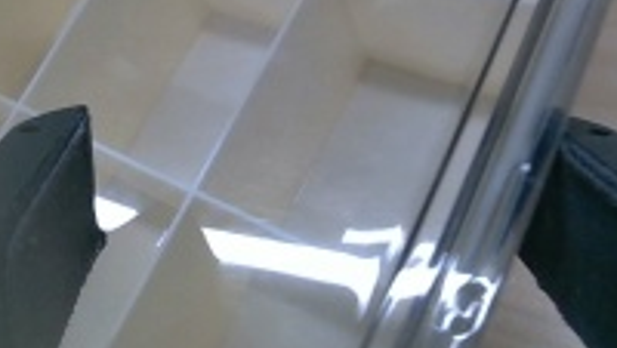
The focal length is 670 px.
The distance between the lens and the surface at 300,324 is 17 centimeters.
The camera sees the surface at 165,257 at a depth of 14 centimeters.
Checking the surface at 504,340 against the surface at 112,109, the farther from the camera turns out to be the surface at 112,109.
